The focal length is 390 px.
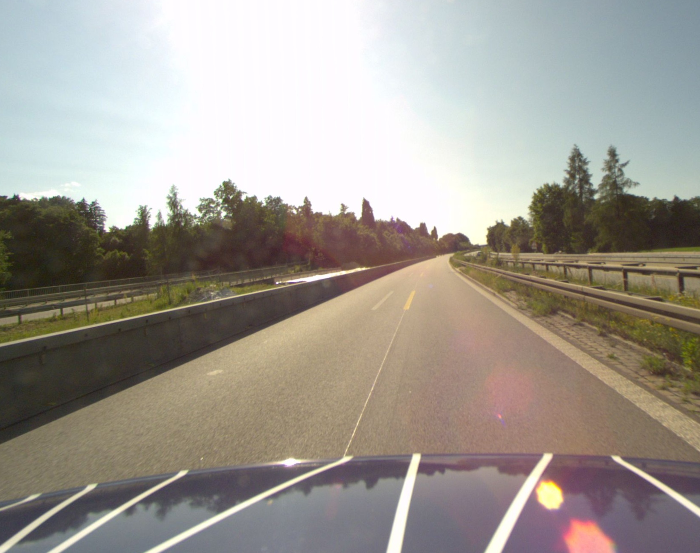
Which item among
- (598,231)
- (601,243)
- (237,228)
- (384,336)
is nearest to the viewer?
(384,336)

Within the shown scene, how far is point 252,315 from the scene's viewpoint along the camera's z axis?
9587mm

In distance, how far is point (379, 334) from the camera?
842cm

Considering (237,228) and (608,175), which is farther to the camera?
(237,228)

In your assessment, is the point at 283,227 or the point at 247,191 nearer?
the point at 247,191

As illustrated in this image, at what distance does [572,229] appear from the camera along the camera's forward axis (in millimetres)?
53505

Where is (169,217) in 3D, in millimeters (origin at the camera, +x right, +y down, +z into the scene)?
(-22542, -7745, 54816)

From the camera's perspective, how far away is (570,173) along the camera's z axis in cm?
4657

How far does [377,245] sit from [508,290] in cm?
6479

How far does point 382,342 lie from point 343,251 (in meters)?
56.5

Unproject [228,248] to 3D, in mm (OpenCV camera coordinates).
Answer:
(-17493, -4164, 61862)

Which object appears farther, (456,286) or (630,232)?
(630,232)

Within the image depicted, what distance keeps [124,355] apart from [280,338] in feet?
10.3

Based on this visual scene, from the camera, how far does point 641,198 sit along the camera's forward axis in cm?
3813

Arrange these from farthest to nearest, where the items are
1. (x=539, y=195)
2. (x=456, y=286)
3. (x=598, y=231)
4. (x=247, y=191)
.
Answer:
(x=247, y=191) → (x=539, y=195) → (x=598, y=231) → (x=456, y=286)

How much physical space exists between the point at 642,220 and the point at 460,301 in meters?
38.2

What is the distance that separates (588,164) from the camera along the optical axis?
46.3 metres

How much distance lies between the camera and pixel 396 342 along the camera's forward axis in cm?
755

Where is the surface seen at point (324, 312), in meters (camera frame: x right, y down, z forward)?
(-0.66, 1.10, 12.13)

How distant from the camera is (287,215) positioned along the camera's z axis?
8056 centimetres

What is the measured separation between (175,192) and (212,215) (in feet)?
40.2

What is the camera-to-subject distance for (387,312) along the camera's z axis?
11.6m

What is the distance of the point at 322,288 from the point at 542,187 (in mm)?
55754
